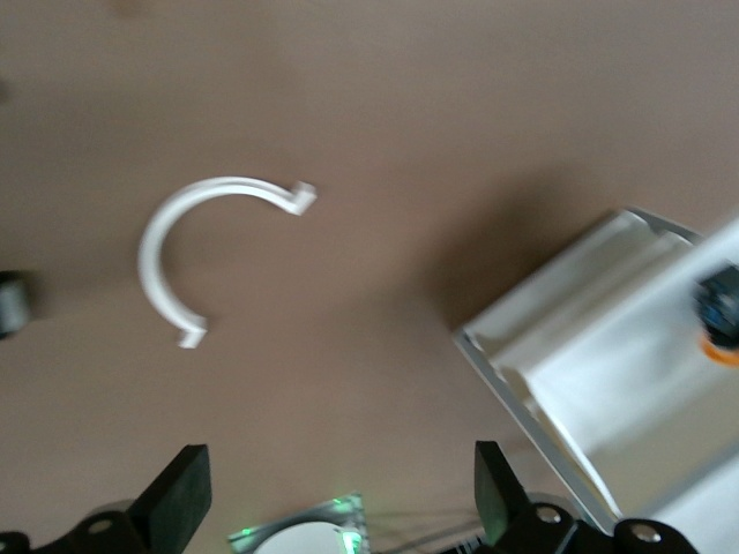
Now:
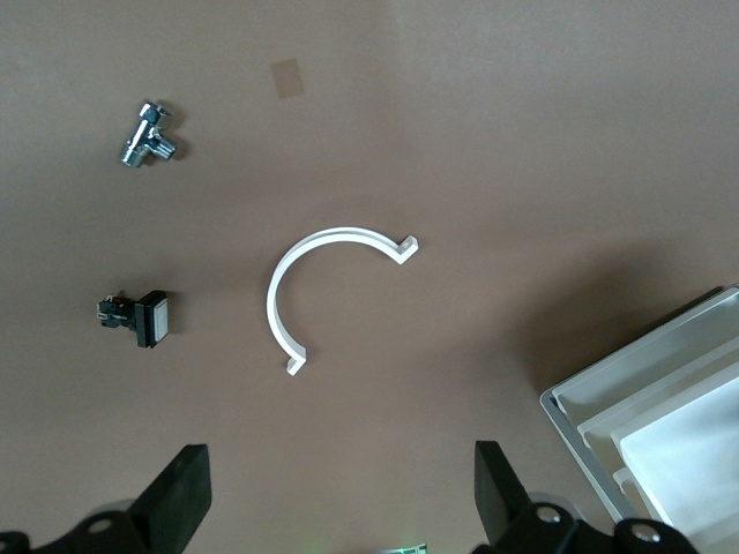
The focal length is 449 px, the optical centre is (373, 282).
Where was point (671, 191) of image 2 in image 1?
[566, 116]
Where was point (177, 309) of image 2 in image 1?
[36, 289]
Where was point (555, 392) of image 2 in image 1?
[469, 330]
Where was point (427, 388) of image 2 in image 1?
[341, 341]
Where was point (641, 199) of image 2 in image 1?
[538, 126]
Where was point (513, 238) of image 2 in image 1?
[413, 176]
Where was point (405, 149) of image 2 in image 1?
[284, 81]
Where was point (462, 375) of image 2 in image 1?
[375, 324]
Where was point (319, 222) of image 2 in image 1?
[192, 172]
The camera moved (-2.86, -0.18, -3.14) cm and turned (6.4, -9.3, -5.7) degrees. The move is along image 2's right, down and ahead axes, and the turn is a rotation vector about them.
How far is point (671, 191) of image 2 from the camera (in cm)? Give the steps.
Same point in image 1: (566, 116)
Lens distortion: small
Corrected for the turn = (566, 116) rotated by (-6.4, 9.3, 5.7) degrees = (666, 183)
Disparity in y = 183 - 191 = -8 px, too small to triangulate
Depth ~ 47.7 cm
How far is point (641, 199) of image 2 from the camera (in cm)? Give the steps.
Same point in image 1: (538, 126)
Lens distortion: small
Corrected for the turn = (538, 126) rotated by (-6.4, 9.3, 5.7) degrees = (633, 192)
Disparity in x = 633 - 641 = -8 px, too small to triangulate
Depth ~ 47.7 cm
